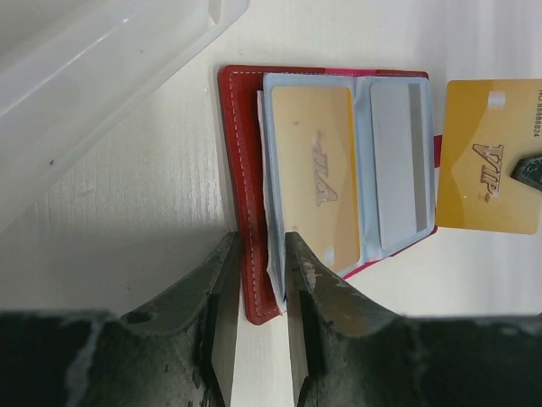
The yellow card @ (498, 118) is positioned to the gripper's right.
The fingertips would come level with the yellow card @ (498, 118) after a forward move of 8 centimetres.
